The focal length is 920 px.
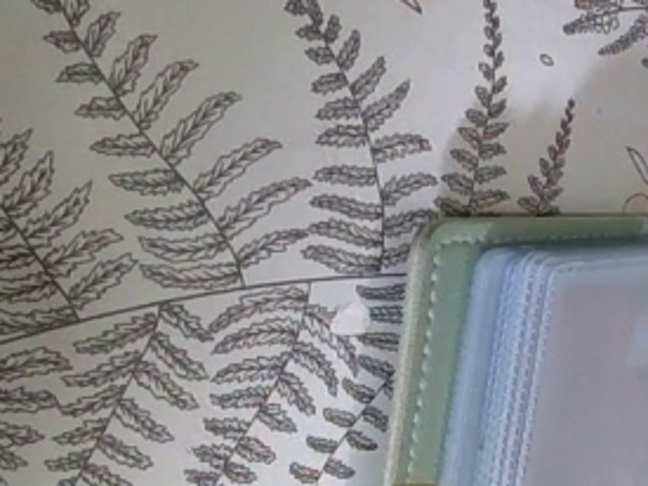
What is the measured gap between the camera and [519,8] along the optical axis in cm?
15.4

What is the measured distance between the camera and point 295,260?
0.142 metres

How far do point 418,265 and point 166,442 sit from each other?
0.154ft

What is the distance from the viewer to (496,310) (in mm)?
151

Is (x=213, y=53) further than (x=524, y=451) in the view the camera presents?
No

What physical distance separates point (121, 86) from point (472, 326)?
68mm

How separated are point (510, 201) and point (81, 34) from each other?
8.1cm

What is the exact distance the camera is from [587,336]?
160 millimetres

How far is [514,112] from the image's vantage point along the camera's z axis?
0.159 m

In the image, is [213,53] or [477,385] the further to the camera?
[477,385]

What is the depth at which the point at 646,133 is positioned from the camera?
0.178 metres

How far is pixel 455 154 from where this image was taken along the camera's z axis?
15.4 cm

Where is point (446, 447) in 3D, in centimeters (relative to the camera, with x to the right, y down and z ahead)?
(2.1, 3.4, 15.4)

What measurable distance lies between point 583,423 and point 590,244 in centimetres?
3.2

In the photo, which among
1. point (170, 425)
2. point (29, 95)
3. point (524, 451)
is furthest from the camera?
point (524, 451)

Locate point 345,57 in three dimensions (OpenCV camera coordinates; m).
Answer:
(0.003, -0.028, 0.139)

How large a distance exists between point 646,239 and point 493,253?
0.138 ft

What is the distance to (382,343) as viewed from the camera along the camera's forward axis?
155 mm

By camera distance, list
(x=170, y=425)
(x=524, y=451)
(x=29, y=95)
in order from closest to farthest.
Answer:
(x=29, y=95) < (x=170, y=425) < (x=524, y=451)

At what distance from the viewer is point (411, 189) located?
0.495 feet

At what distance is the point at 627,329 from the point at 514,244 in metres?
0.030

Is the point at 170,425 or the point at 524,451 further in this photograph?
the point at 524,451

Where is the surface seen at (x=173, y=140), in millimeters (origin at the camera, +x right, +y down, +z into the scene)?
(-21, -14, 128)
